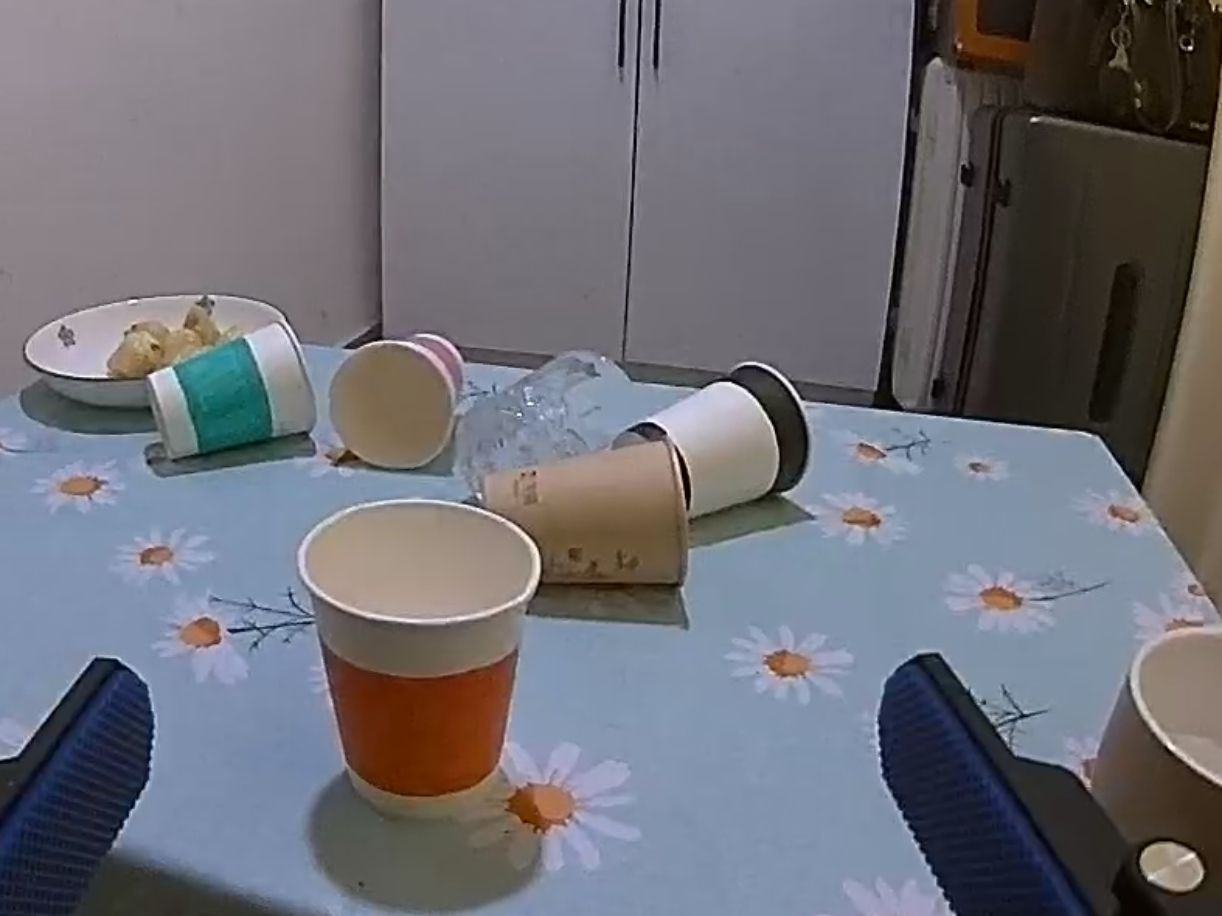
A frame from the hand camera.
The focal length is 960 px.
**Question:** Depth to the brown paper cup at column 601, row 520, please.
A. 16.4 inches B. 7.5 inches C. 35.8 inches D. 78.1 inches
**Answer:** A

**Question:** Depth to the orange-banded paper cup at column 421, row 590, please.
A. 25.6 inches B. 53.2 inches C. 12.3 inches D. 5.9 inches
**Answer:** C

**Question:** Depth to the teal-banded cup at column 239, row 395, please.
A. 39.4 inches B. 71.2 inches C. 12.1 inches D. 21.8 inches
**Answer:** D

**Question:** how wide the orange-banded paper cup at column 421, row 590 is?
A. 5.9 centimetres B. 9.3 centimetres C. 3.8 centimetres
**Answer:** A

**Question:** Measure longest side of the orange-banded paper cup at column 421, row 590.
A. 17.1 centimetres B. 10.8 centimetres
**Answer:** B

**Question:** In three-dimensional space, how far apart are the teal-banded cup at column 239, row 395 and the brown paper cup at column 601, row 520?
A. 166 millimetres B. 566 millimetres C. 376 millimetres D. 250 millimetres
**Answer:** D

